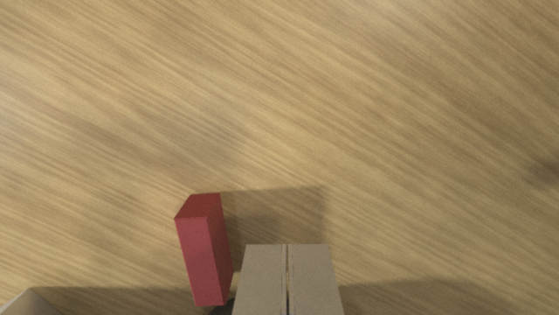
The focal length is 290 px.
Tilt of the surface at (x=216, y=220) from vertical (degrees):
0
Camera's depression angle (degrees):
69
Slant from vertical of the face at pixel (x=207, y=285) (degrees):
90
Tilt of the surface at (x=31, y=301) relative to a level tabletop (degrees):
90
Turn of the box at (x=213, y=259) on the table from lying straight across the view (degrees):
85
